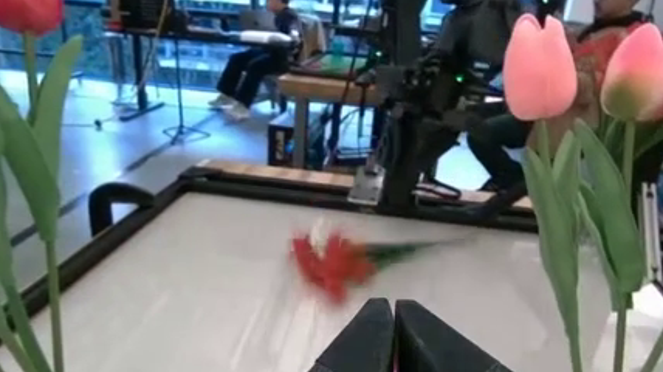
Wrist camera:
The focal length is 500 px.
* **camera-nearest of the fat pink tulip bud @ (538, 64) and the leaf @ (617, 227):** fat pink tulip bud
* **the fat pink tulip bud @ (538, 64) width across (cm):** 3
